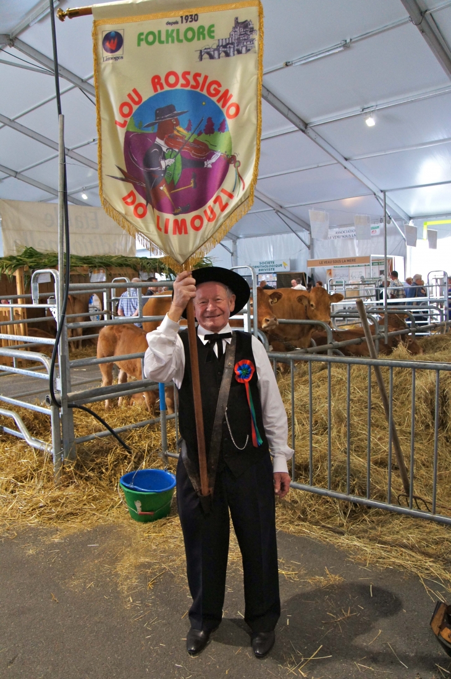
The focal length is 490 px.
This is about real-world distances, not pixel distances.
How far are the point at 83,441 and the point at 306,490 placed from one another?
6.18 feet

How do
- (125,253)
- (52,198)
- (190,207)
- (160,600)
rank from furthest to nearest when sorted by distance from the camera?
(52,198), (125,253), (160,600), (190,207)

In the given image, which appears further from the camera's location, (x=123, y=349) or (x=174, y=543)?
(x=123, y=349)

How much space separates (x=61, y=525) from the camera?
350 cm

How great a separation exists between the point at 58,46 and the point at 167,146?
37.7 ft

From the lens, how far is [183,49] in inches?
85.6

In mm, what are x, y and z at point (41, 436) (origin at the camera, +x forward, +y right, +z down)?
(4988, -1881, 990)

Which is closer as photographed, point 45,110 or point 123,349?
point 123,349

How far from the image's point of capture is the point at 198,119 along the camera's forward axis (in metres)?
2.18

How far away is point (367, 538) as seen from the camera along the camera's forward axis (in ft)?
10.4

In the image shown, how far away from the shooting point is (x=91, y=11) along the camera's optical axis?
2.30m

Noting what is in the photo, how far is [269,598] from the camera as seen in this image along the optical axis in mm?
2277

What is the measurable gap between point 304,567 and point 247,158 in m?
2.31

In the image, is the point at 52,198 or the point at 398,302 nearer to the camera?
the point at 398,302

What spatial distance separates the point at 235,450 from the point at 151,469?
64.7 inches

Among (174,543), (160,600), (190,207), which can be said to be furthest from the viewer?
(174,543)

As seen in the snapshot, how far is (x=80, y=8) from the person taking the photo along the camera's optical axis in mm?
2400

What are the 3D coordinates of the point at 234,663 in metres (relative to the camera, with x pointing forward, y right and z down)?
(2.18, 0.04, 1.45)

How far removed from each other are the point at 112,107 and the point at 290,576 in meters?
2.67

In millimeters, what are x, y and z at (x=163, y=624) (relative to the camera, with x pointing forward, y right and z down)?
(2438, -311, 1426)

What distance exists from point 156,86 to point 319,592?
106 inches

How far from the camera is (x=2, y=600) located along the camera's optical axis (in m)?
2.67

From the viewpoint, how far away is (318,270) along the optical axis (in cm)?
2389
